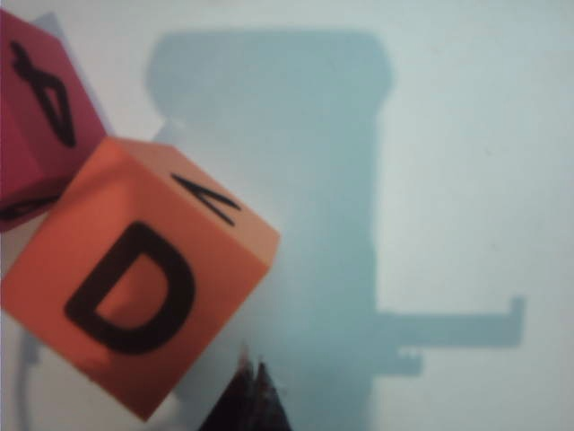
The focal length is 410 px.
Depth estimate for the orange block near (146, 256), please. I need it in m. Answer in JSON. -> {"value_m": 0.101}
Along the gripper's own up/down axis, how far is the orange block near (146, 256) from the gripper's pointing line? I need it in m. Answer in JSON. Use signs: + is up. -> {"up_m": 0.020}
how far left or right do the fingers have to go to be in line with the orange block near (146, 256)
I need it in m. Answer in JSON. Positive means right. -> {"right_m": -0.027}
